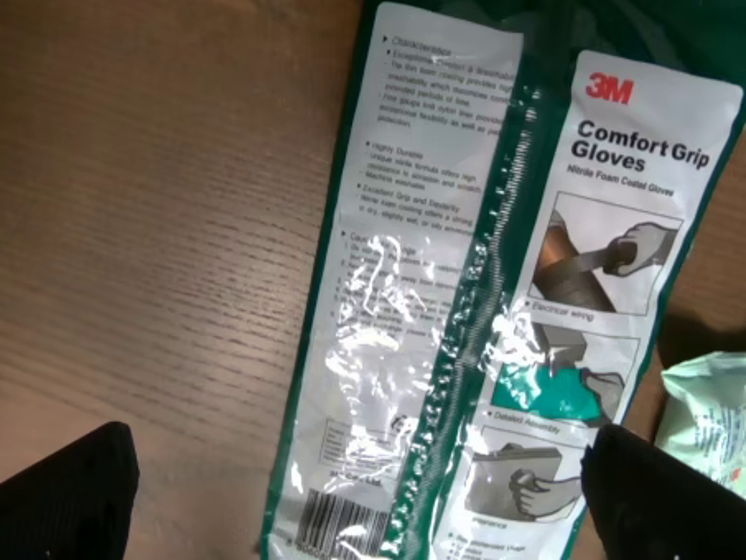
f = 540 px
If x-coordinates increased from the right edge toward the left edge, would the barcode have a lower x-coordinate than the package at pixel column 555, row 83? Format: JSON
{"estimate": "no"}
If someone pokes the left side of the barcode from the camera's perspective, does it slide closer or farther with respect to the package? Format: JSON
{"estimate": "closer"}
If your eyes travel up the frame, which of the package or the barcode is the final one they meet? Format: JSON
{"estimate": "the package"}
